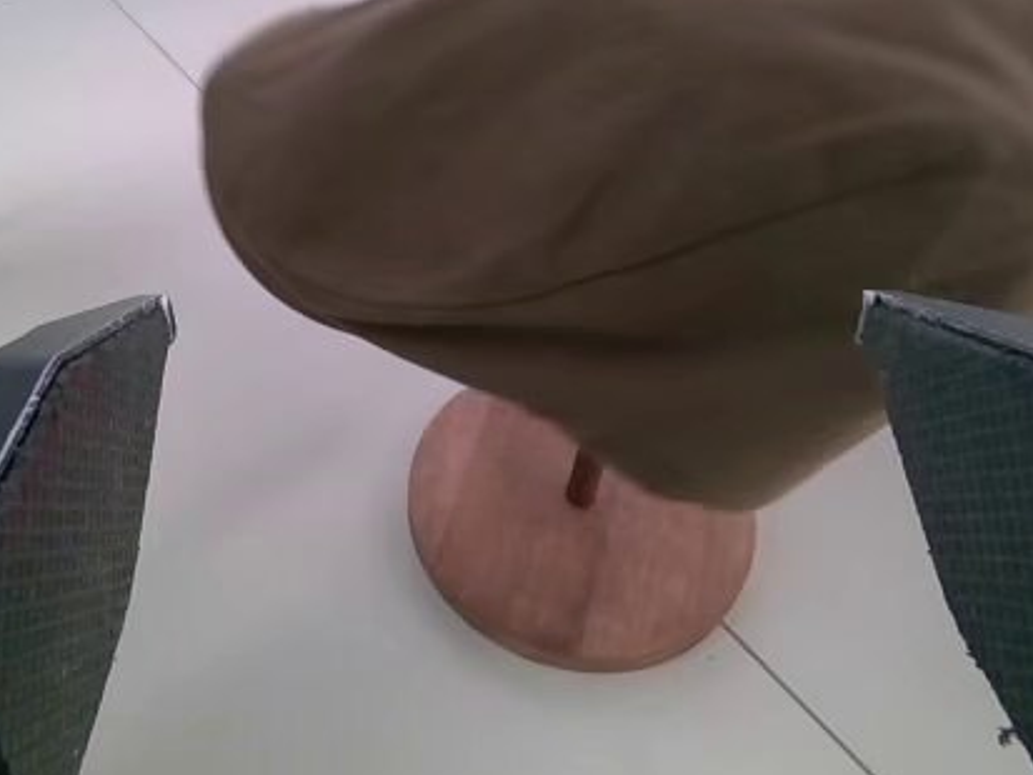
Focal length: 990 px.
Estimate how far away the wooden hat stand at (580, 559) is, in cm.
37.9
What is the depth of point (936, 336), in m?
0.09
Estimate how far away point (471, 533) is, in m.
0.39
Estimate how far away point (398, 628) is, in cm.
37.6
